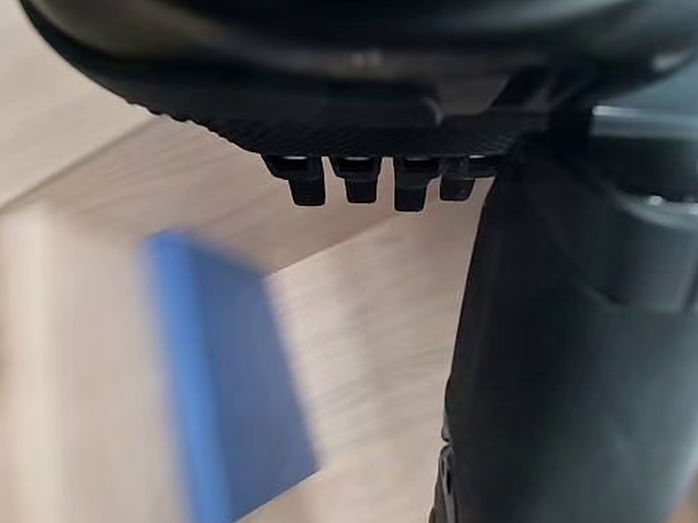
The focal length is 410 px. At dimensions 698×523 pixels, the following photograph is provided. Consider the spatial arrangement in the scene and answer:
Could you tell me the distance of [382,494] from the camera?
20.14 inches

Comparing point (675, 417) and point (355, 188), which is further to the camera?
point (355, 188)

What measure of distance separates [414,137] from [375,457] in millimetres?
537

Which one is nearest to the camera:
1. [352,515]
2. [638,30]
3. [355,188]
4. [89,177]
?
[638,30]

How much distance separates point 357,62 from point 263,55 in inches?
0.41

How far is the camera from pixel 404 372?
0.543 metres

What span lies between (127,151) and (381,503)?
473 mm

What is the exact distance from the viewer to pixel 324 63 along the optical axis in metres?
0.046

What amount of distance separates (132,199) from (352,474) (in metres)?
0.410

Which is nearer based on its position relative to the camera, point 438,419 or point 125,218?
point 125,218

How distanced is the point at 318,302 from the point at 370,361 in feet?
0.368

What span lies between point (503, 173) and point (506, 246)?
1.0 cm

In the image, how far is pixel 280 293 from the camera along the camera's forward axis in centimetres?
61.1

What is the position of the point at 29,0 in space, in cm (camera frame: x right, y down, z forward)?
(-3.6, -2.9, 5.0)

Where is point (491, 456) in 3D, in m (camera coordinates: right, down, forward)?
(0.022, 0.029, 0.060)

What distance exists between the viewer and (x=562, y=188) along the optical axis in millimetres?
46

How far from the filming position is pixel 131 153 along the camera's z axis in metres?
0.315

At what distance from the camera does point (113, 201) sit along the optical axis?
0.348 metres

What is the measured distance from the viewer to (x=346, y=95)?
0.050m

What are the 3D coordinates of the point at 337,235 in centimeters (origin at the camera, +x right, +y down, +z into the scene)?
(-1.5, -3.6, 56.2)

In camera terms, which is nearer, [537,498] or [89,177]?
[537,498]

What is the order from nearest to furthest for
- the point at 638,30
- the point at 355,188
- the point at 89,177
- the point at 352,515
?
the point at 638,30 → the point at 355,188 → the point at 89,177 → the point at 352,515

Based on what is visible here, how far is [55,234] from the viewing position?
35.7 centimetres
